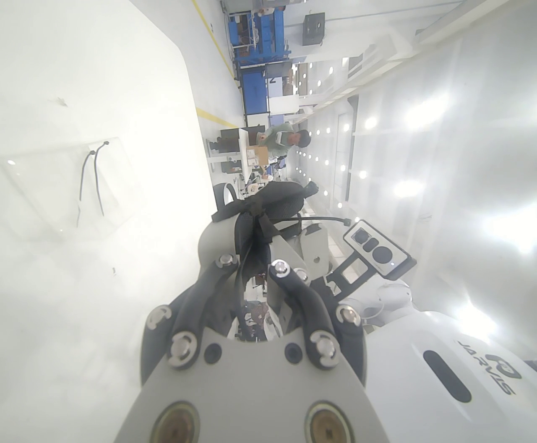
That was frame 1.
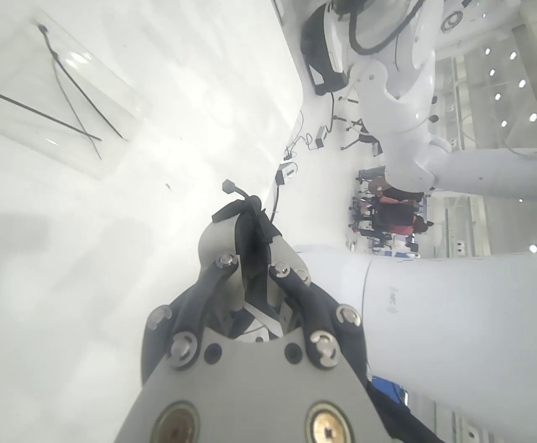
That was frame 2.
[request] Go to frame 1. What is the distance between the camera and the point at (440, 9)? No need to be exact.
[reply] 11 feet
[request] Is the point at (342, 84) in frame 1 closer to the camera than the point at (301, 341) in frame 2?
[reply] nope
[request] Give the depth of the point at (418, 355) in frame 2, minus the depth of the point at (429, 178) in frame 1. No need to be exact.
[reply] -11 feet
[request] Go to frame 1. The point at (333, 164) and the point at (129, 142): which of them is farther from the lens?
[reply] the point at (333, 164)
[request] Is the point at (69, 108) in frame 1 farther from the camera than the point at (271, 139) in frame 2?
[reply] nope
